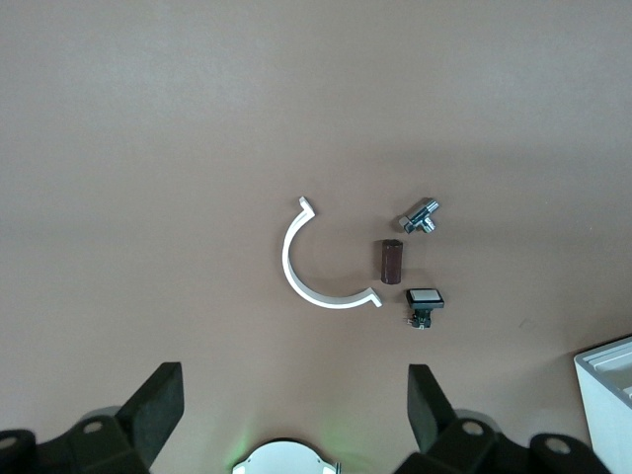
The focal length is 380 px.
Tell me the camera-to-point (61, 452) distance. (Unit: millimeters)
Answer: 100 millimeters.
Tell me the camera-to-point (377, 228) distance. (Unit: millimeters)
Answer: 560 millimeters.
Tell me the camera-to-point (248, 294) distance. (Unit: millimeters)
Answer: 590 millimeters.
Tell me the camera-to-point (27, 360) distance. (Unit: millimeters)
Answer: 621 millimeters.
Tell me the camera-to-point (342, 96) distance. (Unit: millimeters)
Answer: 500 millimeters.
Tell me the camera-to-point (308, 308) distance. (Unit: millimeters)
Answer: 600 millimeters.
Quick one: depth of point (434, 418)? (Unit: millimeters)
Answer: 116 millimeters.
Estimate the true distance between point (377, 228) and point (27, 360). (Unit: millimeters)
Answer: 606 millimeters.
